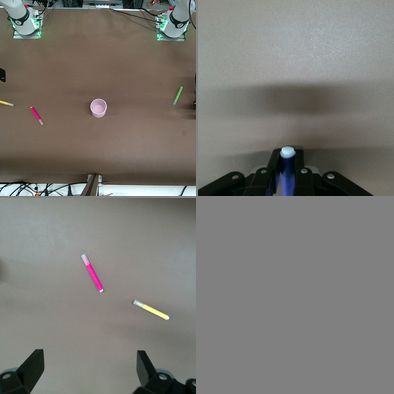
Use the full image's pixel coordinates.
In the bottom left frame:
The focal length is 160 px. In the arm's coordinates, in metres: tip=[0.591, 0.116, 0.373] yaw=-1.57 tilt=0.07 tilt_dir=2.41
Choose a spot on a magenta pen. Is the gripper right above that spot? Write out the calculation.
Magenta pen: at (93, 274)
Where the gripper would land: (103, 295)
Error right in the image ≈ -0.033 m
Error up in the image ≈ 0.071 m
Image right, in the arm's axes = (cos(yaw), sin(yaw)) = (cos(-1.57), sin(-1.57)) = (0.001, -1.000)
Image up, in the arm's axes = (-sin(yaw), cos(yaw)) = (1.000, 0.001)
Move = error right × image right + error up × image up = -0.033 × (0.001, -1.000) + 0.071 × (1.000, 0.001) = (0.071, 0.033) m
New position = tip + move = (0.591, 0.116) + (0.071, 0.033) = (0.662, 0.149) m
Length of the move = √(0.071² + 0.033²) = 0.078 m
Lined up (within 0.02 m)? 0.078 ≥ 0.02, so no
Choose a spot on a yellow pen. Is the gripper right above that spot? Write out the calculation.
Yellow pen: at (153, 310)
Where the gripper would land: (103, 295)
Error right in the image ≈ 0.167 m
Error up in the image ≈ -0.050 m
Image right, in the arm's axes = (cos(yaw), sin(yaw)) = (cos(-1.57), sin(-1.57)) = (0.001, -1.000)
Image up, in the arm's axes = (-sin(yaw), cos(yaw)) = (1.000, 0.001)
Move = error right × image right + error up × image up = 0.167 × (0.001, -1.000) + (-0.050) × (1.000, 0.001) = (-0.050, -0.167) m
New position = tip + move = (0.591, 0.116) + (-0.050, -0.167) = (0.541, -0.051) m
Length of the move = √((-0.050)² + (-0.167)²) = 0.174 m
Lined up (within 0.02 m)? 0.174 ≥ 0.02, so no
